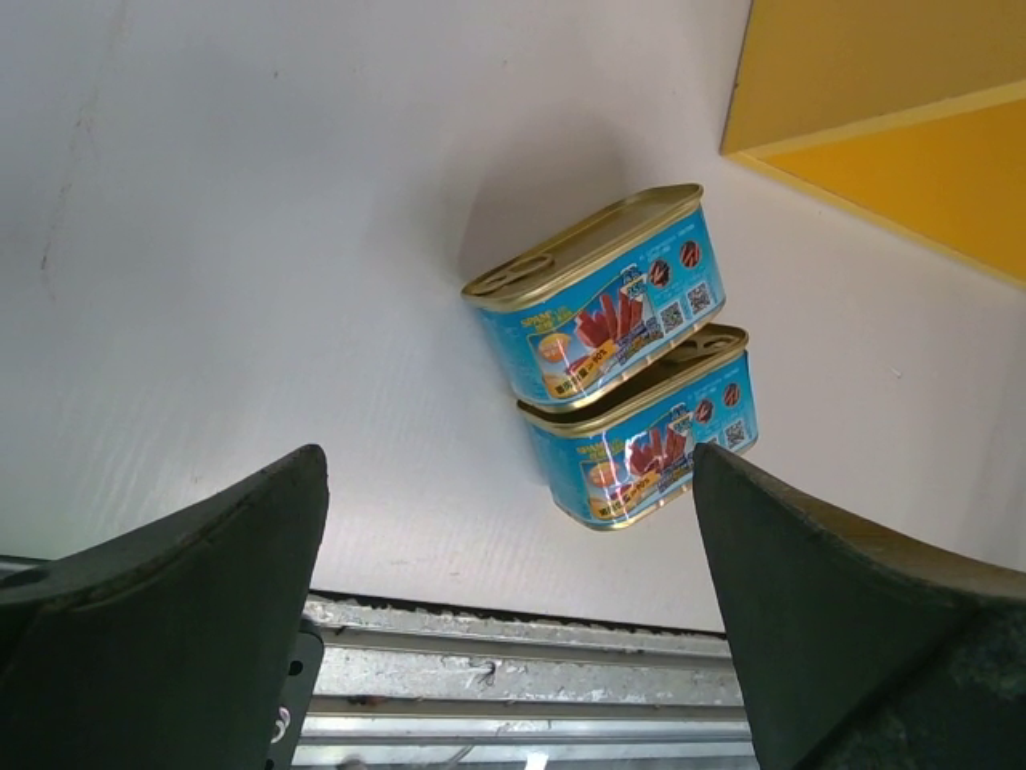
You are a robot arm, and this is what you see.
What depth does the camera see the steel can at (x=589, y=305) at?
8.8 inches

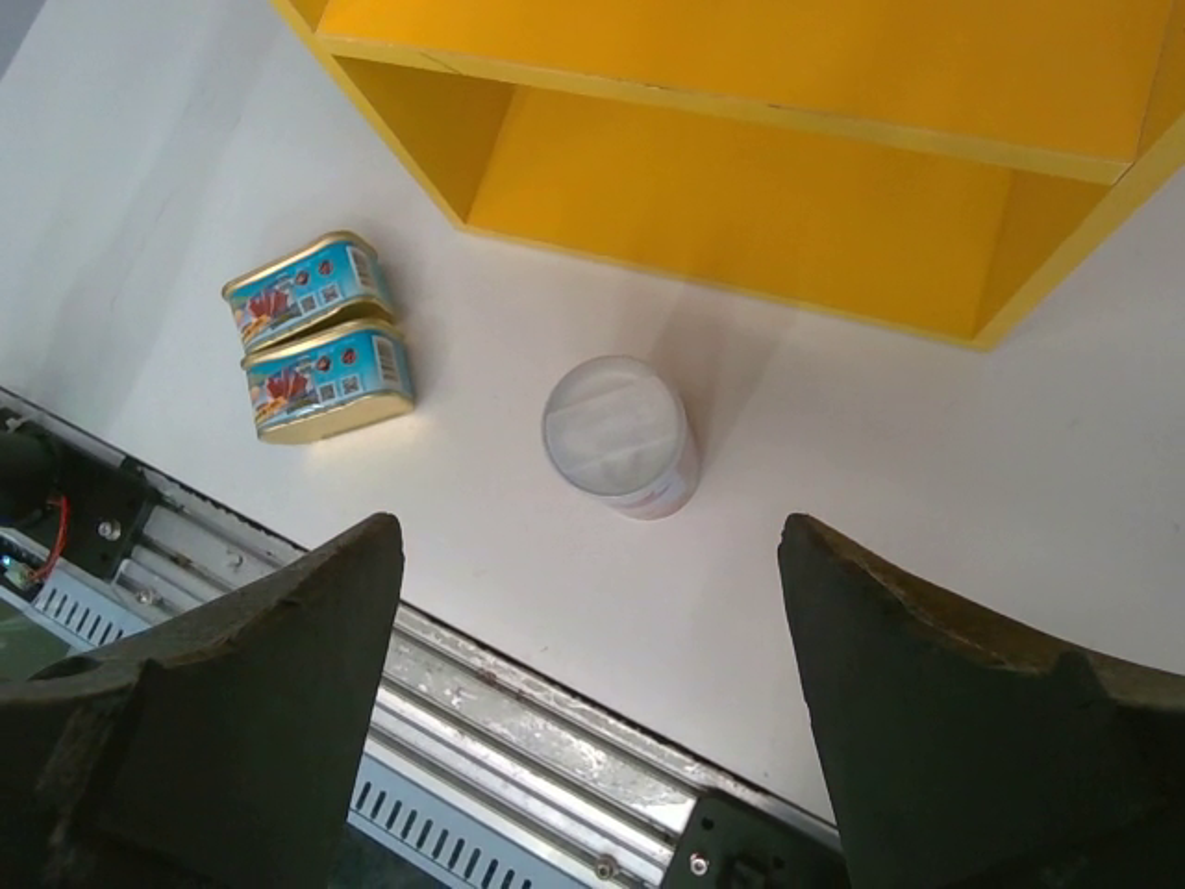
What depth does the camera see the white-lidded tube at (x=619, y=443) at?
12.7 inches

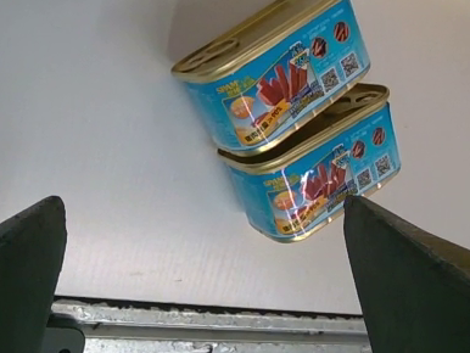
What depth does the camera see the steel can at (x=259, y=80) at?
8.9 inches

